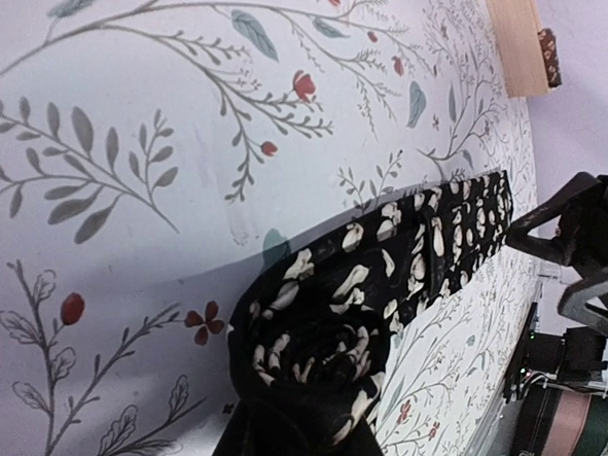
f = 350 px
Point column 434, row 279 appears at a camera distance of 17.7cm.
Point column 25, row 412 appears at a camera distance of 5.9cm.
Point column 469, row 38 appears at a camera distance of 26.7cm.
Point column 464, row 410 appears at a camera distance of 28.4cm.
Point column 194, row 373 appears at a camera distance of 9.4cm.
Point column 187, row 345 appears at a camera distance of 9.3cm.
